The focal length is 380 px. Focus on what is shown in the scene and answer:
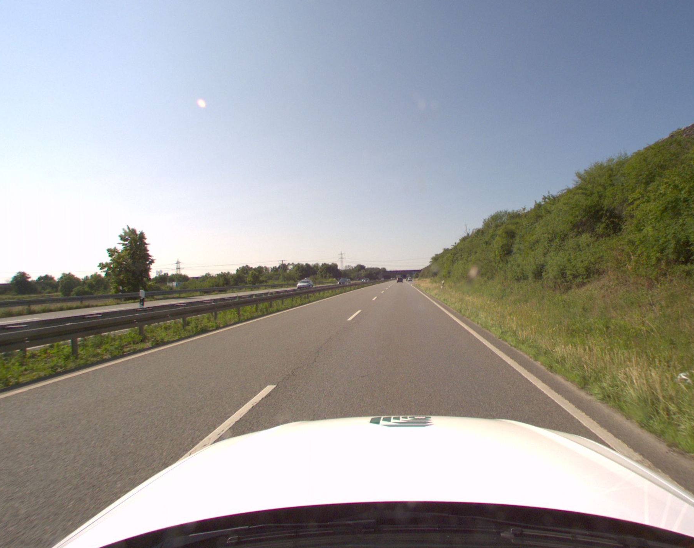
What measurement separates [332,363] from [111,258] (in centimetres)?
3612

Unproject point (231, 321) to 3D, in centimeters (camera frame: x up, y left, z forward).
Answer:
(-177, 424, 1485)

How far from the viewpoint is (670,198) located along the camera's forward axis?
340 inches

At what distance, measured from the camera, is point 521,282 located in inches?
788

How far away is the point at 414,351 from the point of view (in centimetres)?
751

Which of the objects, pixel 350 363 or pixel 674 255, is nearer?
pixel 350 363

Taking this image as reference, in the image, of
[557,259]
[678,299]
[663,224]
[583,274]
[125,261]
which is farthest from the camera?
[125,261]

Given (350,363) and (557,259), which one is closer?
(350,363)

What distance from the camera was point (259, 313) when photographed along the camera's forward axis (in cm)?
1701

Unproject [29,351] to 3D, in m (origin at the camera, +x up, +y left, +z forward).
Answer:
(-1.50, 6.14, 8.28)

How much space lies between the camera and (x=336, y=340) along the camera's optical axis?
9.10 meters

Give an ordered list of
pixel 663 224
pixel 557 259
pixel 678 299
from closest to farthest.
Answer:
pixel 678 299 → pixel 663 224 → pixel 557 259

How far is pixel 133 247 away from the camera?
37315 mm

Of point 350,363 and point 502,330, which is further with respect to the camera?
point 502,330

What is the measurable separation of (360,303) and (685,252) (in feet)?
51.8

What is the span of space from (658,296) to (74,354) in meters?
13.6

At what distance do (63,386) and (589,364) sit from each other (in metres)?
7.69

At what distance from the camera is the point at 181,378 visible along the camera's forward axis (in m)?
6.19

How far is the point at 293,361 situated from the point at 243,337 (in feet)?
12.3

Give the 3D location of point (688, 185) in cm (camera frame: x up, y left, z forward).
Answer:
(226, -878, 858)

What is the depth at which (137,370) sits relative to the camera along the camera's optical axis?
6.89m

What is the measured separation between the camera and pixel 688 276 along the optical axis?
27.5 feet

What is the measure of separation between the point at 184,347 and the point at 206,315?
19.4 feet
